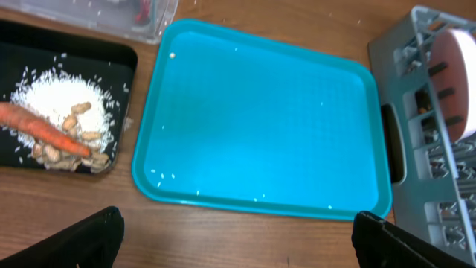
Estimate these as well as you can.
The side offset from the fingertips to the carrot works out to 26 centimeters to the left.
With the gripper as reference, the black tray at (98, 58) sits to the left.
In the gripper's forward direction, the gap from the tips to the carrot measures 19 centimeters.
The approach-axis offset between the TCP and the black tray at (98, 58) is 30 centimeters.
